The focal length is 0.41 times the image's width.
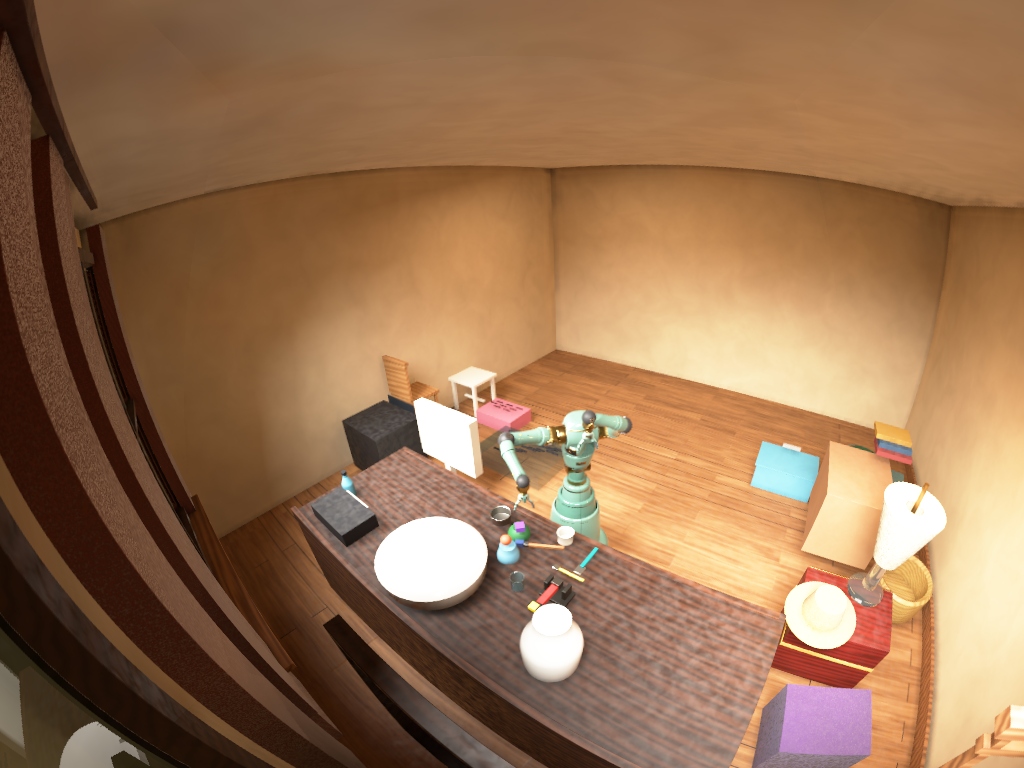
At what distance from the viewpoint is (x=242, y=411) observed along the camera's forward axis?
9.569 feet

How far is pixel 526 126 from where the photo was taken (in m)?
1.999

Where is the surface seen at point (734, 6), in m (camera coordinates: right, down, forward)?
(0.421, -0.714, 0.478)

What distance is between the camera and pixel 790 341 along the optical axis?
4107 mm

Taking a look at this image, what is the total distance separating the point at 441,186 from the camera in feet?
13.003

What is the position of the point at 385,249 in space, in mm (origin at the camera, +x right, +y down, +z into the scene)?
(-1187, -1262, 3667)

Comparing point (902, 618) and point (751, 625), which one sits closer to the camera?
point (751, 625)

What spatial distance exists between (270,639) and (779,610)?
2879 mm

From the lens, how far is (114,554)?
29.7 centimetres

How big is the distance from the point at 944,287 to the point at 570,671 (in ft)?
16.128

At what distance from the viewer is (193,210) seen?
87.17 inches

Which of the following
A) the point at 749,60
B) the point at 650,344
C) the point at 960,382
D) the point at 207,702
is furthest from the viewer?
the point at 650,344

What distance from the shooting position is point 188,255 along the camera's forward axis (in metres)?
2.285

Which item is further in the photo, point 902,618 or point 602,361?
point 602,361

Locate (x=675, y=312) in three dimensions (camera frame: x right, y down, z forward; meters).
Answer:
(2.067, -0.904, 4.962)

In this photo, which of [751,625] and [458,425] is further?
[458,425]

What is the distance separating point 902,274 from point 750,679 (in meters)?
4.352

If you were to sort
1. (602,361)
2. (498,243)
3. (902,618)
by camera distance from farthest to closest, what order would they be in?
(602,361) → (498,243) → (902,618)

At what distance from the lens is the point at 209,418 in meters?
2.689

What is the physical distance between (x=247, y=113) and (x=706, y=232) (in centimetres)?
467.8

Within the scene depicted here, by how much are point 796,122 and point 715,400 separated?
3.805 meters

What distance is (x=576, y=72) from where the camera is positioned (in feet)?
3.397

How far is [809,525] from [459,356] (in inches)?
153.28
